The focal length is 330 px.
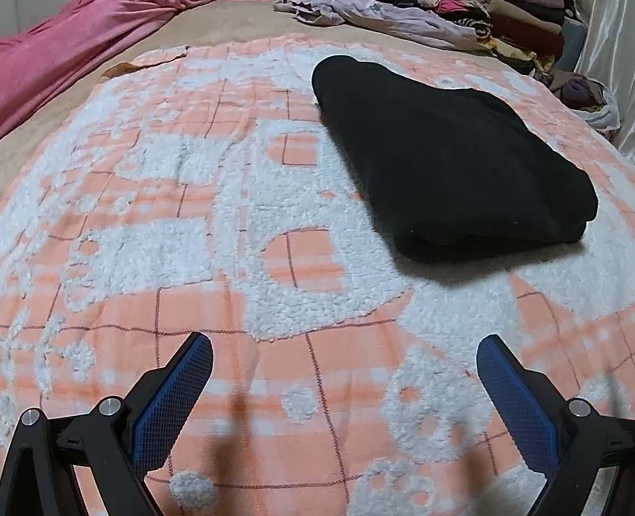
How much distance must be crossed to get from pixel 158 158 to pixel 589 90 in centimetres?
176.4

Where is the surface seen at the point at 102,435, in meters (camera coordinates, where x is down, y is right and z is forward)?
(0.042, -0.051, 0.057)

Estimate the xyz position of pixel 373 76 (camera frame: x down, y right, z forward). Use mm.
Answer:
(-165, 48, 263)

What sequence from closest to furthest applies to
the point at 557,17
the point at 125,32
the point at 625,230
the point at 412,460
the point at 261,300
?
the point at 412,460, the point at 261,300, the point at 625,230, the point at 125,32, the point at 557,17

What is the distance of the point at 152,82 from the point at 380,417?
48.8cm

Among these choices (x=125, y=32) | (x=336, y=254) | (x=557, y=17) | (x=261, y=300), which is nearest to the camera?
(x=261, y=300)

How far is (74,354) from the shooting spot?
13.8 centimetres

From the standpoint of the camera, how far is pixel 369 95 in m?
0.238

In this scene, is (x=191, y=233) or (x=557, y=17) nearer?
(x=191, y=233)

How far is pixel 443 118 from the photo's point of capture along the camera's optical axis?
212mm

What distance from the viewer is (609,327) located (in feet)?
0.563

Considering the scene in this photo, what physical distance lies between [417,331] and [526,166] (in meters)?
0.148

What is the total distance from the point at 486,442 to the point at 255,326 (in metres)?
0.131

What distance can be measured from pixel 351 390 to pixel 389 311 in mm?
49

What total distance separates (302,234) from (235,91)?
9.86 inches

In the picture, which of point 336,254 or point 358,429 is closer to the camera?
point 358,429

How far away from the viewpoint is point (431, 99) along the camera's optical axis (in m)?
0.238

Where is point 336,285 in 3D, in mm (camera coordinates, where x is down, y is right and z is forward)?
(15, 10, 184)

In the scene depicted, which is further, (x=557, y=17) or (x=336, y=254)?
(x=557, y=17)

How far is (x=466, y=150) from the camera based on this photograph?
194mm

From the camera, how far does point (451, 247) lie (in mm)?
202

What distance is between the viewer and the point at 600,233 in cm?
23.2

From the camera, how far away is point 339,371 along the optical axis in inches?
5.93
